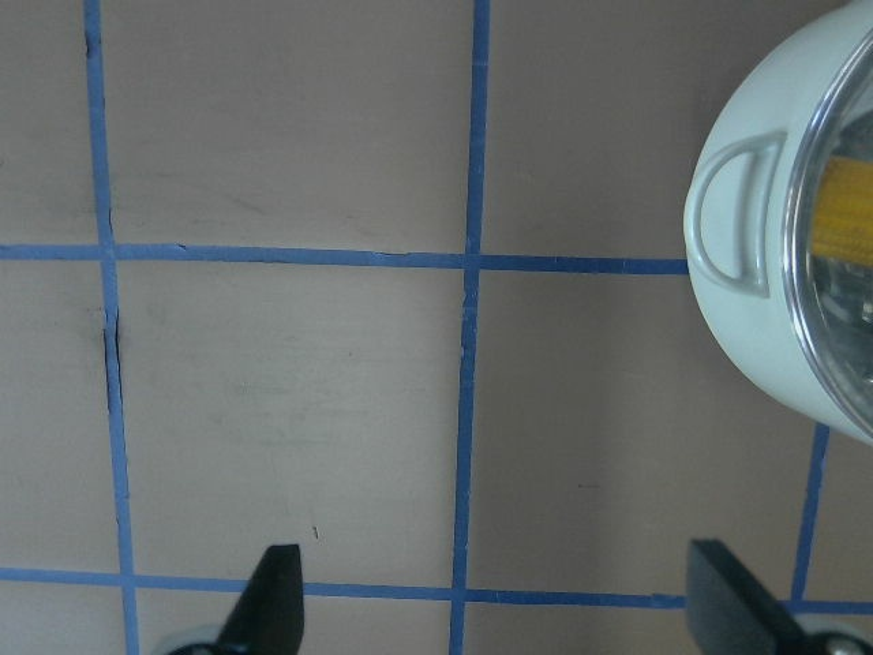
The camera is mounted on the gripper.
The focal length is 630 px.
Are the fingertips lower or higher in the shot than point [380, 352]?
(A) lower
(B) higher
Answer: A
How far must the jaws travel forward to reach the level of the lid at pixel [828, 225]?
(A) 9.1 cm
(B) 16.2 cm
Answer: B
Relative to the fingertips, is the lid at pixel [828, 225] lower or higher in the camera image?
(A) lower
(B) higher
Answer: B
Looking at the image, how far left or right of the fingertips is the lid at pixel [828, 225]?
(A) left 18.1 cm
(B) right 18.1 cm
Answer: B
